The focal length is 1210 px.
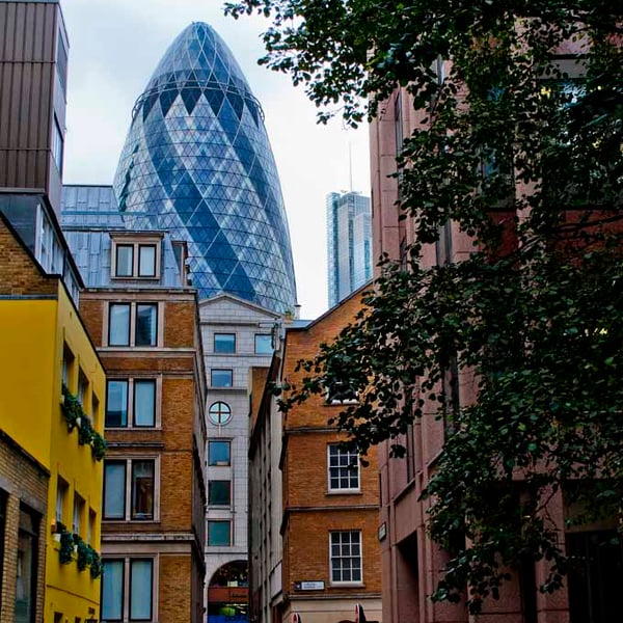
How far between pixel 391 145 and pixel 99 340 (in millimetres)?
20224

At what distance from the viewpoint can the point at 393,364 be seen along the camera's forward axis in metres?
15.6

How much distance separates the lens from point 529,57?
17.7 metres

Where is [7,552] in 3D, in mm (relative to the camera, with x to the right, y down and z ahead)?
(-5402, 4294, 21438)

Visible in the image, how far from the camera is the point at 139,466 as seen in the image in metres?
48.4

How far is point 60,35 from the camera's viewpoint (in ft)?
119

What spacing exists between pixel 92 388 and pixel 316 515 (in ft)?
47.8

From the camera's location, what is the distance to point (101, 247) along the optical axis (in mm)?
52656

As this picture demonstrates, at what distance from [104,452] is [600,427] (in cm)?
2323

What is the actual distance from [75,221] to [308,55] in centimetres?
4528

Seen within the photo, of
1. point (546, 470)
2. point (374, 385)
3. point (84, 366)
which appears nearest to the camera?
point (374, 385)

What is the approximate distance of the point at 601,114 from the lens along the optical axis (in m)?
11.6

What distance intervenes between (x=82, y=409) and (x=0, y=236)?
5.25 m

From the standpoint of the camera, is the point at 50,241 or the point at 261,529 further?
the point at 261,529

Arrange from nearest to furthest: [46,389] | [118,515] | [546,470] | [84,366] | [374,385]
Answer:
[374,385] → [546,470] → [46,389] → [84,366] → [118,515]

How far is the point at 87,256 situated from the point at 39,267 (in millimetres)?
25099

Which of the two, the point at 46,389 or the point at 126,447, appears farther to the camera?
the point at 126,447

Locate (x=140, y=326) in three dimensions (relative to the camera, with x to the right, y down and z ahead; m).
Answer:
(-7.08, 0.62, 49.94)

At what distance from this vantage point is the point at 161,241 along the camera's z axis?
5228cm

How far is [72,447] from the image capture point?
96.9 feet

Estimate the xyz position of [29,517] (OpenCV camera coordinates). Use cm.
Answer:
(-560, 410, 2395)

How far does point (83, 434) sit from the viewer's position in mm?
30500

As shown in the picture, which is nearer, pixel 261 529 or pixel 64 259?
pixel 64 259
